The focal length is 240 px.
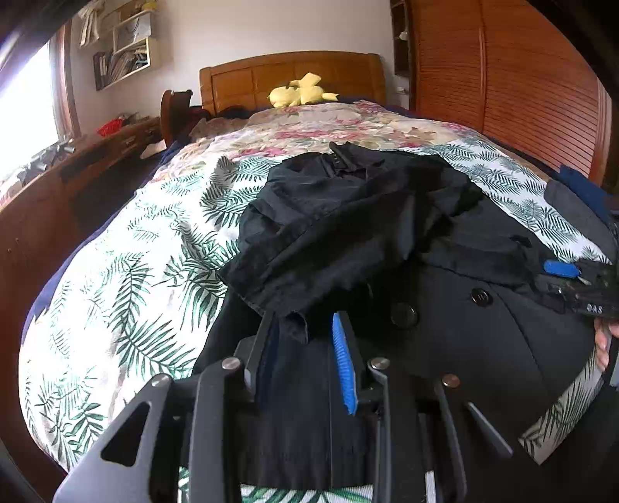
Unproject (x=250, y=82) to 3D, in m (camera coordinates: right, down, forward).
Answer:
(-0.434, -1.325, 1.408)

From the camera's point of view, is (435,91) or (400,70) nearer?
(435,91)

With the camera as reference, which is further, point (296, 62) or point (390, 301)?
point (296, 62)

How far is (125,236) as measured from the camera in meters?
0.378

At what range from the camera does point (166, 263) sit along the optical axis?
278mm

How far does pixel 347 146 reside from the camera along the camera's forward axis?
60.7 centimetres

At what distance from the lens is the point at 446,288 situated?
0.204 m

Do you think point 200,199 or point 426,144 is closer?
point 200,199

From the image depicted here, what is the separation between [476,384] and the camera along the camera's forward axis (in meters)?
0.122

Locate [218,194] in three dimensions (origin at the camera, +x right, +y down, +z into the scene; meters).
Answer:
(-0.184, -0.131, 0.458)

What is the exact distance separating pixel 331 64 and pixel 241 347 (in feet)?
6.713

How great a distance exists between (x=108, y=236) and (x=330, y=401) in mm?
525

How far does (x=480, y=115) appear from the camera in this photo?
81.4 cm

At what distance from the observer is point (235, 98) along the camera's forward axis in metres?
1.453

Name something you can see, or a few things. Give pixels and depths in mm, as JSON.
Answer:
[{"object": "wooden headboard", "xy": [290, 74], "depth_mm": 1412}, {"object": "yellow plush toy", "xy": [300, 93], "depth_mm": 1379}]

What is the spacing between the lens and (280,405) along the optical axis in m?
0.133

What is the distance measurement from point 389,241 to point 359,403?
0.659 ft

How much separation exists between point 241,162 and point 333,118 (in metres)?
0.904
